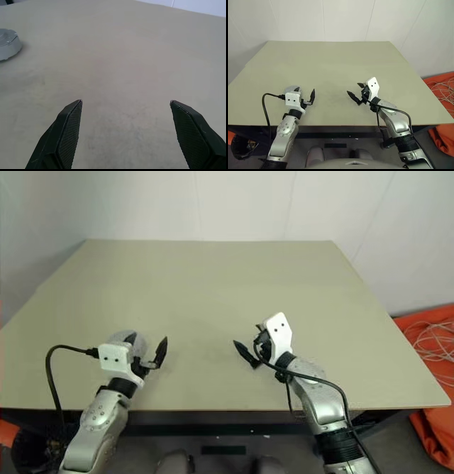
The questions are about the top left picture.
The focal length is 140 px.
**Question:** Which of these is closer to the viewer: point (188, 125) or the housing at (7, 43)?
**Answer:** point (188, 125)

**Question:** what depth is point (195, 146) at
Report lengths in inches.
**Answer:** 2.8 inches

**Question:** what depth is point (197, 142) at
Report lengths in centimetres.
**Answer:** 6.9 centimetres

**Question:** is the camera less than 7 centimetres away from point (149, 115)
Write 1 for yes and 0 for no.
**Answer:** 0

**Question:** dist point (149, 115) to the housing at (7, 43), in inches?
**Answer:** 11.1 inches

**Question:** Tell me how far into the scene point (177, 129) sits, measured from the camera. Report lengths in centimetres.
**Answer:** 9.2 centimetres

